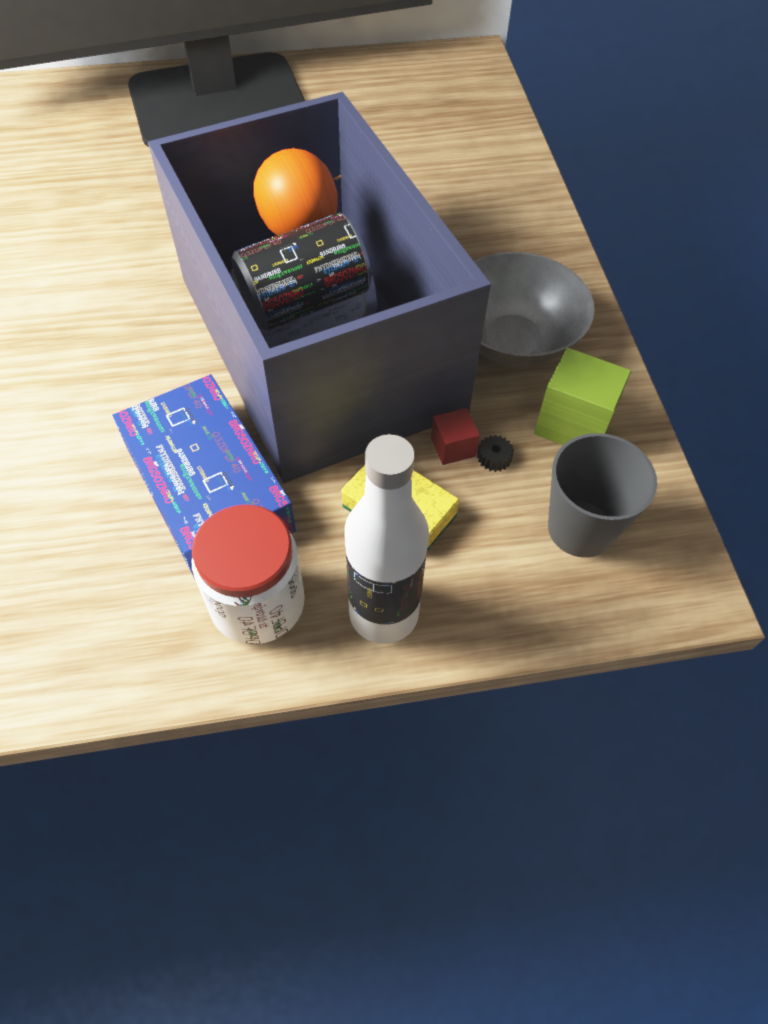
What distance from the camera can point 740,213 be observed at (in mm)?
2179

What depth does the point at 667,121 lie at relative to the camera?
2396 mm

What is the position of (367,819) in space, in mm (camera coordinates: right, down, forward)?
(-28, 517, 1345)

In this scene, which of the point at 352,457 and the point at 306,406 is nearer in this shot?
the point at 306,406

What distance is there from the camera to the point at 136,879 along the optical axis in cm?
129.2

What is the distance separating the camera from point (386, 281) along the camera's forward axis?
0.85m

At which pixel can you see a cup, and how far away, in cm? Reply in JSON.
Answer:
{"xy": [598, 489], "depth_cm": 72.7}

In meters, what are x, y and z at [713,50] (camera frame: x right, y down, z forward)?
(1.073, -1.503, 2.604)

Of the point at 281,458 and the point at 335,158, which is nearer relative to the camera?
the point at 281,458

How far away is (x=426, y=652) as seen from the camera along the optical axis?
26.33 inches

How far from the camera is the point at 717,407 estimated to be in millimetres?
1823

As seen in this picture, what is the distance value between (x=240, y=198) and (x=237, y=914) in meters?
1.06

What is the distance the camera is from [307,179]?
71.8cm

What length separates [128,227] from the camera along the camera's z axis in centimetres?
94.0

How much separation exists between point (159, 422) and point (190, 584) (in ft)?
0.50

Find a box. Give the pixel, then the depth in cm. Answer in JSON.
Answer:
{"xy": [580, 397], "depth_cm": 72.2}

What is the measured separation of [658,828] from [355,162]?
3.759 feet

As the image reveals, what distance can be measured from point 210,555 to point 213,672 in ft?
0.38

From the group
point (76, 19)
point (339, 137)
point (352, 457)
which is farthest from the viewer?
point (76, 19)
